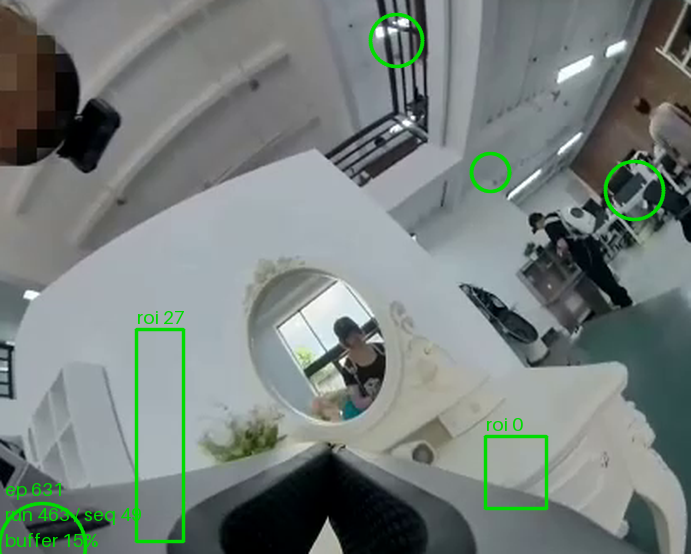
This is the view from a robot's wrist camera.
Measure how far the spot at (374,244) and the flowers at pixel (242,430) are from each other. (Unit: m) about 0.72m
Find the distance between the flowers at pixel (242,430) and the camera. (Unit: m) about 0.41m
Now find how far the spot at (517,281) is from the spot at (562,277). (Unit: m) about 0.73m
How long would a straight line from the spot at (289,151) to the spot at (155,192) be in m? about 2.62m
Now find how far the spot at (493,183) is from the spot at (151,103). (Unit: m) about 5.61m
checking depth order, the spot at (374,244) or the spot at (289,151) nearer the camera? the spot at (374,244)
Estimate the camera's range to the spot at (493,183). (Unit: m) about 4.03m
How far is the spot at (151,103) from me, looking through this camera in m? about 2.88m
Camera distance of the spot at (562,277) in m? about 3.08m
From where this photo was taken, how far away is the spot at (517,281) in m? about 3.26m
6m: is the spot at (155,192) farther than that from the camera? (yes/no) no
